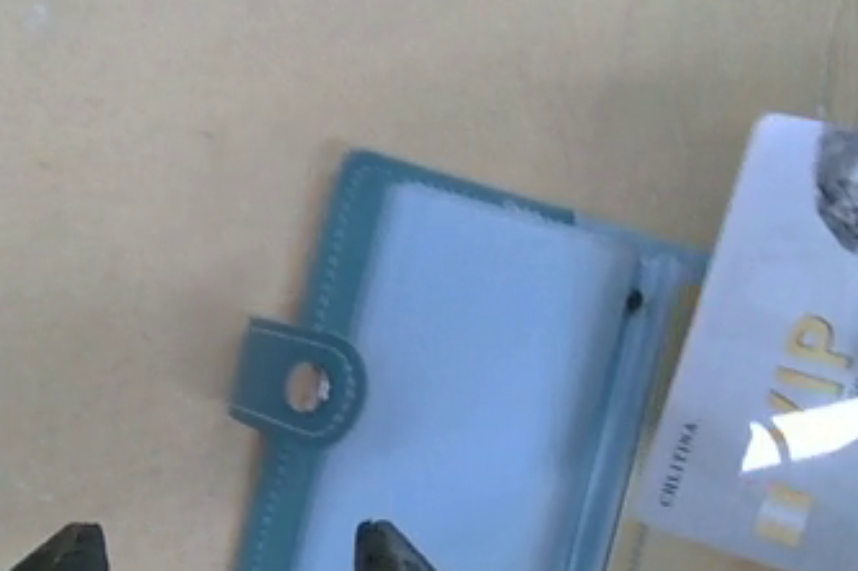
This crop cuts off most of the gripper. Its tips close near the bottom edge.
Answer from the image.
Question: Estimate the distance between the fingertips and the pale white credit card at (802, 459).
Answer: About 12 centimeters

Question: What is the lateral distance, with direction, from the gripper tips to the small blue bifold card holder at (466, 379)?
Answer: Right 5 centimeters

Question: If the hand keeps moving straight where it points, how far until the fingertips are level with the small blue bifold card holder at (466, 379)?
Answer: About 7 centimeters

